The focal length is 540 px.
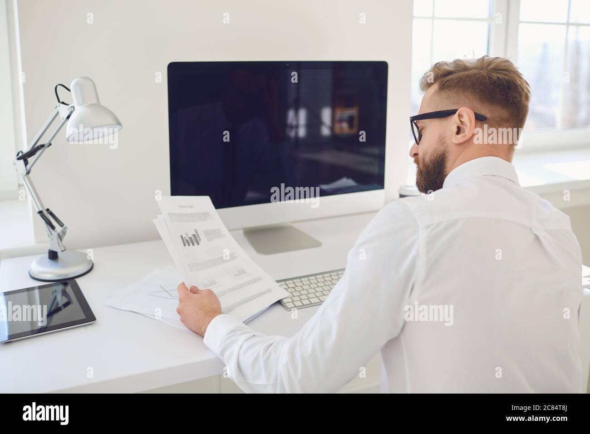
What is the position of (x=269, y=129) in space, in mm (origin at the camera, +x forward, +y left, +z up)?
(1619, 75, 261)

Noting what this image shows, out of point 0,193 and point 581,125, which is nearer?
point 0,193

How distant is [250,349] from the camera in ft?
3.32

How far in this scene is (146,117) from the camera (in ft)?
5.59

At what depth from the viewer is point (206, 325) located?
1.11 meters

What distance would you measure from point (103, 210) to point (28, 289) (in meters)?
0.43

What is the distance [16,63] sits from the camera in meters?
1.81

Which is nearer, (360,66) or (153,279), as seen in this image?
(153,279)

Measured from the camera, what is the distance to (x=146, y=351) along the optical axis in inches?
42.7

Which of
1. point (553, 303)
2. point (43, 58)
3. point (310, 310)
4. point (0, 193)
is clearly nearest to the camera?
point (553, 303)

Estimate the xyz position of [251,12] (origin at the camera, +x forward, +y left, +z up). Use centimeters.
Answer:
(178, 14, 67)

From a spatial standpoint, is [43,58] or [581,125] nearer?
[43,58]

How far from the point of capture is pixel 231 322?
1.09 m

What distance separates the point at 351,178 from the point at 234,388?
86cm

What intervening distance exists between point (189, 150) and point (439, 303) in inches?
35.7

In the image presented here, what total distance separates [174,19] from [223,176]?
525 mm

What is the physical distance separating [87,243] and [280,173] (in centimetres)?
65

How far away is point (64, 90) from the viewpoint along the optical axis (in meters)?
1.56

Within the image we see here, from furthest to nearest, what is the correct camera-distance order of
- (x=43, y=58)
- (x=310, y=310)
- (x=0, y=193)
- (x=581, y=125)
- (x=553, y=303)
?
(x=581, y=125) > (x=0, y=193) > (x=43, y=58) > (x=310, y=310) > (x=553, y=303)

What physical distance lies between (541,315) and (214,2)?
1.35 meters

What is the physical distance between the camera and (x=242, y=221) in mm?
1639

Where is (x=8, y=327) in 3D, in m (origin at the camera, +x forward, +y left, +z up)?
(1.15, 0.60, -0.23)

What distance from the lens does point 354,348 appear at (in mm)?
901
